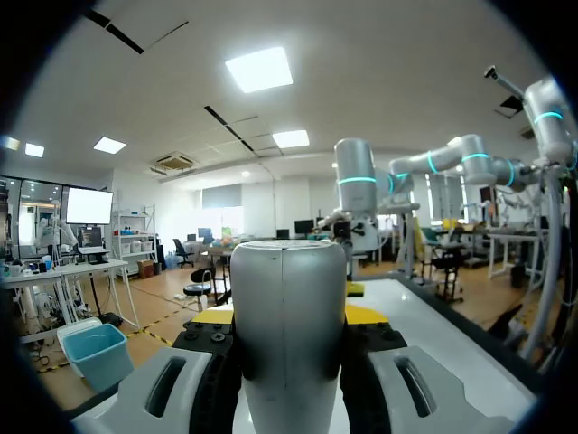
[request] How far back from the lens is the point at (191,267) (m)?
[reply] It's about 4.581 m away.
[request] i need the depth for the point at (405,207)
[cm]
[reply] It's about 185.3 cm away.
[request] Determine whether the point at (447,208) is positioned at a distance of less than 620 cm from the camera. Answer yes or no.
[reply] Yes.
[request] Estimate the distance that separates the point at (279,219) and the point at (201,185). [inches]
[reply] Roughly 99.9 in in a straight line.
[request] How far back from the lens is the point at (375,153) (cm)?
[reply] The camera is 369.1 cm from the point at (375,153).
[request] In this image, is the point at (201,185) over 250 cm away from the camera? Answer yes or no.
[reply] Yes.
